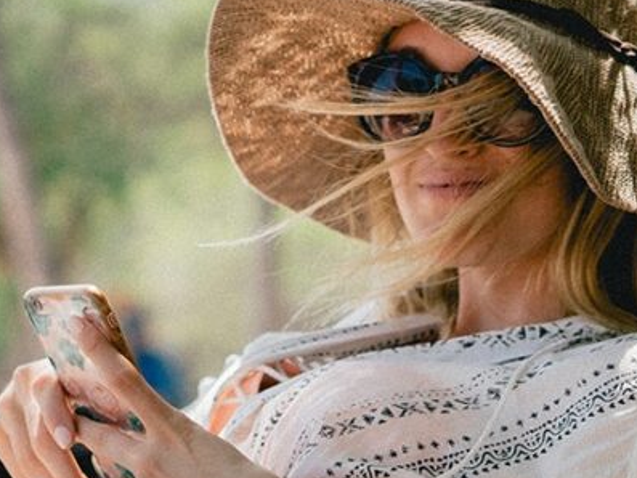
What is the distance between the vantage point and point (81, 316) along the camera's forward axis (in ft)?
5.04

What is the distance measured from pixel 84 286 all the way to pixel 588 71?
2.01 ft

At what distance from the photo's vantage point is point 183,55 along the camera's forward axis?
22.2 meters

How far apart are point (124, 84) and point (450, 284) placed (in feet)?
67.3

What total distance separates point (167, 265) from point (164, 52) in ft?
28.5

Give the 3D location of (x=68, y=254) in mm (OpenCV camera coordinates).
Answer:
(-3477, 213, 23332)

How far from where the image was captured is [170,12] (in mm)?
21705

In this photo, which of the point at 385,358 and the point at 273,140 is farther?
the point at 273,140

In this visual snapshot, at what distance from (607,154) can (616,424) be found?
318mm

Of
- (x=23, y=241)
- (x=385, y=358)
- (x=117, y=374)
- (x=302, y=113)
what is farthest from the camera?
(x=23, y=241)

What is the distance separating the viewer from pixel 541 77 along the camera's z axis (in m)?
1.74

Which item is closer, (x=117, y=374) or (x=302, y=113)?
(x=117, y=374)

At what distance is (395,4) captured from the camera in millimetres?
1811

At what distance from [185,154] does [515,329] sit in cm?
2224

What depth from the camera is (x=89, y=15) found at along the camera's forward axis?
22311 millimetres

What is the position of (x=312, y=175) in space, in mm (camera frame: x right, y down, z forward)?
(-9, -88, 2328)

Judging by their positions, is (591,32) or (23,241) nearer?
(591,32)

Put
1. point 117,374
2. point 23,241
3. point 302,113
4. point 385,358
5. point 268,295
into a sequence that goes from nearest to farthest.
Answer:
point 117,374 → point 385,358 → point 302,113 → point 23,241 → point 268,295

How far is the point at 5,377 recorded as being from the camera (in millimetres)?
14321

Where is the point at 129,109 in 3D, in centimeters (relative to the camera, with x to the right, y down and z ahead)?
(-254, -173, 2254)

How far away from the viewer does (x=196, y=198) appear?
26319 millimetres

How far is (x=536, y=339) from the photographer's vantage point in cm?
182

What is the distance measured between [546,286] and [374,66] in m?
0.33
